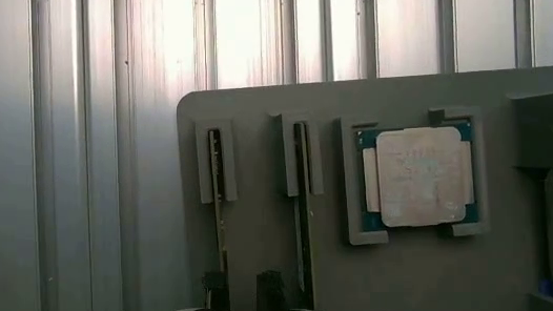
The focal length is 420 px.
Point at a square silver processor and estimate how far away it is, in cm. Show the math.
Location: (418, 174)
Endpoints: (365, 181), (471, 173)
Span in pixels = √((471 - 365)² + (181 - 173)²) = 106 px
Real span ≈ 4.8 cm
Distance = focal length × real span / span in pixels = 420 × 4.8 / 106 = 19.0 cm
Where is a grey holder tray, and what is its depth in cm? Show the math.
Location: (457, 287)
Endpoints: (187, 231), (545, 228)
Span in pixels = √((545 - 187)² + (231 - 228)²) = 358 px
Real span ≈ 17.1 cm
Distance = focal length × real span / span in pixels = 420 × 17.1 / 358 = 20.1 cm
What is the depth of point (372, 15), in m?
0.207
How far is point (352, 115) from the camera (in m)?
0.196
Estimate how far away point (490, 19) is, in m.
0.206
